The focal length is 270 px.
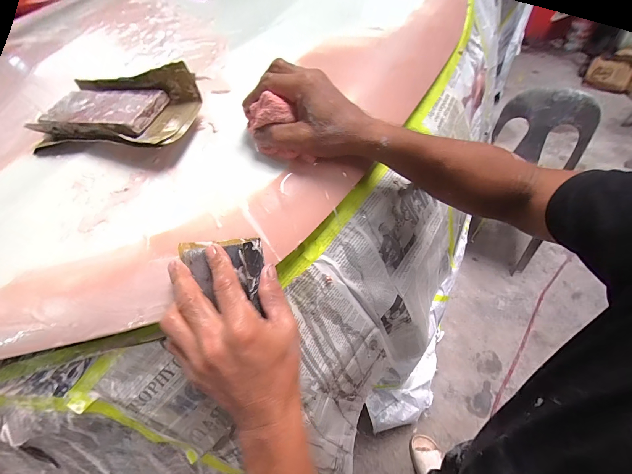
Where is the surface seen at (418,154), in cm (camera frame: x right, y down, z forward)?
(11.5, -9.3, 29.9)

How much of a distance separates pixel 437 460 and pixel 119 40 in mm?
1584

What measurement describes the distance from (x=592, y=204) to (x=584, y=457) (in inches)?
8.30

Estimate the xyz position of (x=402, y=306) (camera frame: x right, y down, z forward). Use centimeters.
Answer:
(14.8, 12.0, 45.7)

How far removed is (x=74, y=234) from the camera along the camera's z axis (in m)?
0.311

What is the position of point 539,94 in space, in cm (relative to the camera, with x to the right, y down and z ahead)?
(107.4, -68.5, 127.9)

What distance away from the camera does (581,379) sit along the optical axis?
0.237m

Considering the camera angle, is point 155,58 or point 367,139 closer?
point 367,139

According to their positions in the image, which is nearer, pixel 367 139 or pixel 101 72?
pixel 367 139

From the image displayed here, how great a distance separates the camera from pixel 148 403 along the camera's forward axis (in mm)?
316

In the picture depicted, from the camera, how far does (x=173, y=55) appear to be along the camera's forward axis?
18.76 inches

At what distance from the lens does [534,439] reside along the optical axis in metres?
0.236

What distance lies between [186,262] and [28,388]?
278 millimetres

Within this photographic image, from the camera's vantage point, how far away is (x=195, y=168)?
33.1 cm

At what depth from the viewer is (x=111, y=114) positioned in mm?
348

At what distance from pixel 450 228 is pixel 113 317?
2.021 ft

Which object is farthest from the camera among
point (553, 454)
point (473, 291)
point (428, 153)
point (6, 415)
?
point (473, 291)

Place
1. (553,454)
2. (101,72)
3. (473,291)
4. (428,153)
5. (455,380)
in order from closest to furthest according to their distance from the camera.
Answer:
(553,454), (428,153), (101,72), (455,380), (473,291)

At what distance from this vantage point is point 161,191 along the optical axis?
32.2 cm

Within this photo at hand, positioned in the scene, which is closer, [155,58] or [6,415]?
[6,415]

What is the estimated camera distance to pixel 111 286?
282mm

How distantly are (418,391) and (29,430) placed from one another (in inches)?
42.77

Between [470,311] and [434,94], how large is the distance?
126.7 cm
